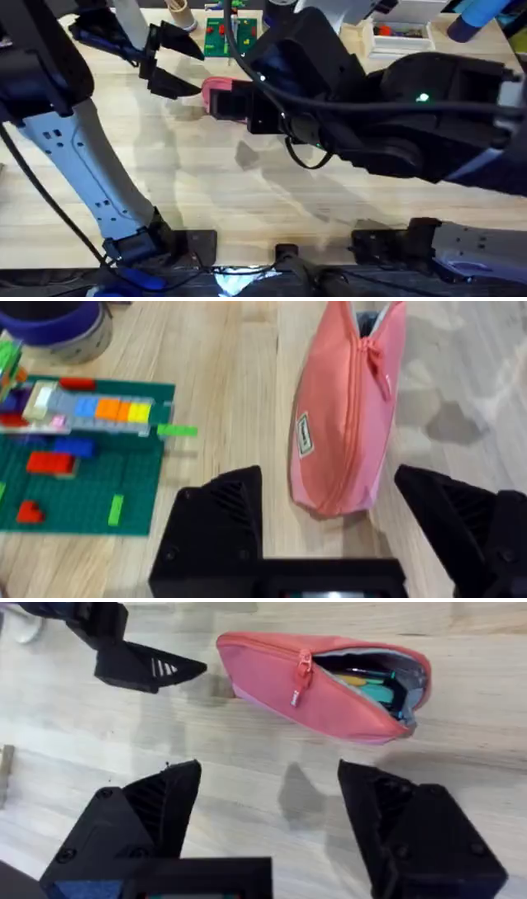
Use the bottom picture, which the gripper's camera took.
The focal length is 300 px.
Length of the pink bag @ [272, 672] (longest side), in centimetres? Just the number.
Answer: 22.3
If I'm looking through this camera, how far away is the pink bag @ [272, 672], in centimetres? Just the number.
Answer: 31.2
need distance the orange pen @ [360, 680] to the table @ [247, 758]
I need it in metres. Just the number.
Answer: 0.170
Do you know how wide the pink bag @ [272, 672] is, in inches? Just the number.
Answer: 3.8
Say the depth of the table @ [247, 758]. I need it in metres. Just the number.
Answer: 0.395
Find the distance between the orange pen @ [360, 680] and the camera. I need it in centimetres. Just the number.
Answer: 31.7
